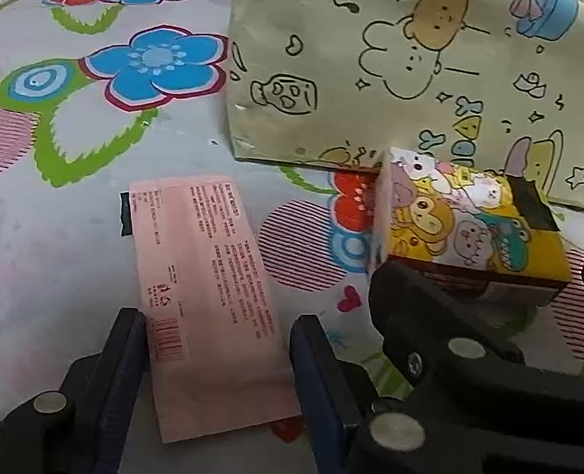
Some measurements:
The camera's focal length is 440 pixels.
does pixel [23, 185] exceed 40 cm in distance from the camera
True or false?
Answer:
False
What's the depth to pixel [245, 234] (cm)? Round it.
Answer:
15 cm
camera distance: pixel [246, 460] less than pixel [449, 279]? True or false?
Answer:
True
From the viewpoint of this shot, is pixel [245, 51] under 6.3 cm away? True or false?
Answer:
False
